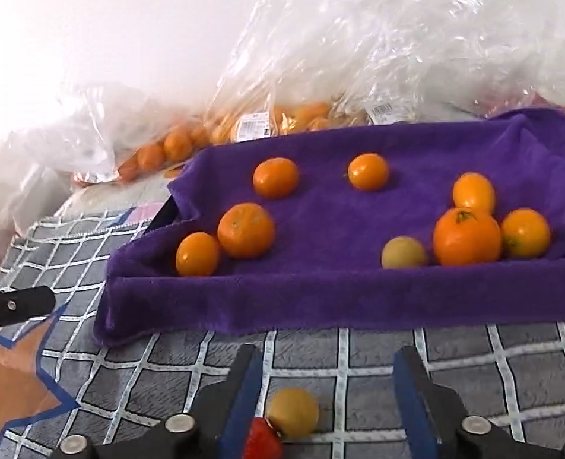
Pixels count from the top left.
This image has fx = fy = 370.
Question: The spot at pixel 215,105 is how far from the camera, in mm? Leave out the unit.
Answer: 461

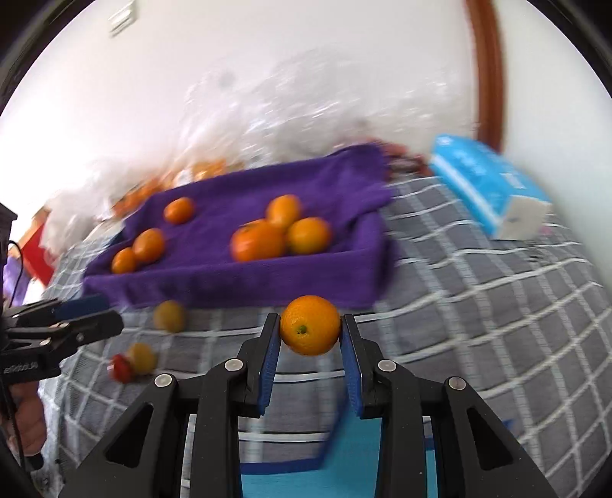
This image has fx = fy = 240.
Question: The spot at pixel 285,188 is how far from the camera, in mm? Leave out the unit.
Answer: 312

